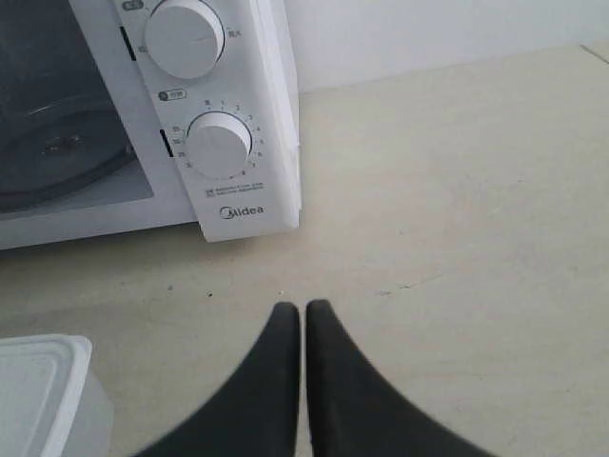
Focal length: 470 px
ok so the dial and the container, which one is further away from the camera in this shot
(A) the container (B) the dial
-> (B) the dial
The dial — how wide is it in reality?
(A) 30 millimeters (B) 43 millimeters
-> (B) 43 millimeters
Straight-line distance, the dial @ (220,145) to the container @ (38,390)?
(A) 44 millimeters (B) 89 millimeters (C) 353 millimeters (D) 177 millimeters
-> (D) 177 millimeters
